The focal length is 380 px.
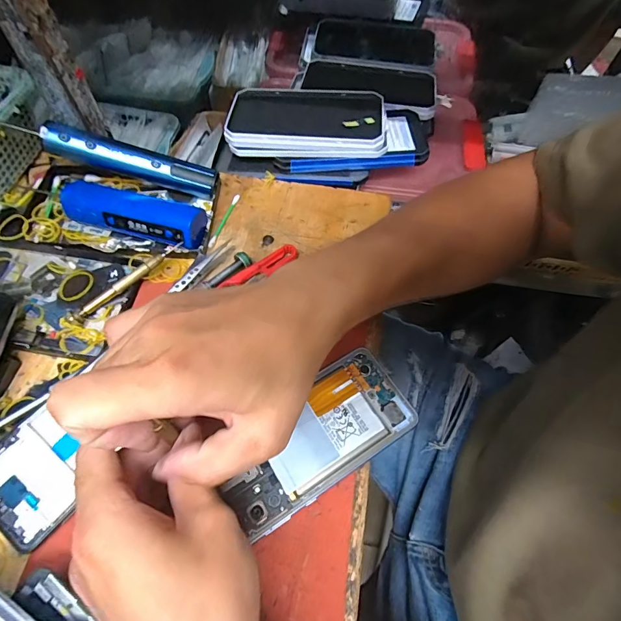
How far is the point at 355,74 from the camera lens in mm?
522

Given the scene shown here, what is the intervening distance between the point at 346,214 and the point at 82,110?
0.262 m

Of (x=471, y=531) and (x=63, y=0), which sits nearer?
(x=471, y=531)

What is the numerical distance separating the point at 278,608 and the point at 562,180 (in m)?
0.338

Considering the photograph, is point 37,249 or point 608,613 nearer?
point 608,613

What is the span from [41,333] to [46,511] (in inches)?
5.51

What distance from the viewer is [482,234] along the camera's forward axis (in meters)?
0.273

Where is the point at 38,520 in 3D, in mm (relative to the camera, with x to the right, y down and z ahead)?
(-177, 137, 247)

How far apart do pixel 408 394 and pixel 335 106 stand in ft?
1.136

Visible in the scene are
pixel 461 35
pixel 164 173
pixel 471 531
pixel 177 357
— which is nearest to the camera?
pixel 177 357

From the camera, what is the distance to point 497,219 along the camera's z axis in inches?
10.64

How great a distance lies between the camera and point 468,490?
357 millimetres

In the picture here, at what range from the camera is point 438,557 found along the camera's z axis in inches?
14.63

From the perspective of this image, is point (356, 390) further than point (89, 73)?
No

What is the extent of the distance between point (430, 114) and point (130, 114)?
0.464m

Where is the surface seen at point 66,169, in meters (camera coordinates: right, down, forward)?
(-0.255, -0.147, 0.395)

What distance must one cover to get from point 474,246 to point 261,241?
7.68 inches

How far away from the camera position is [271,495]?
0.255 m

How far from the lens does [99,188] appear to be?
0.353m

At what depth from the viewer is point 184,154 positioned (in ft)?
1.796

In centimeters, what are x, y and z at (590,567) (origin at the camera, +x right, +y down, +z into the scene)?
(18.7, 17.1, 25.2)

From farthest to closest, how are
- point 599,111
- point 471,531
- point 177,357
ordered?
point 599,111, point 471,531, point 177,357

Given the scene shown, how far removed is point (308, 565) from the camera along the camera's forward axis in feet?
0.796
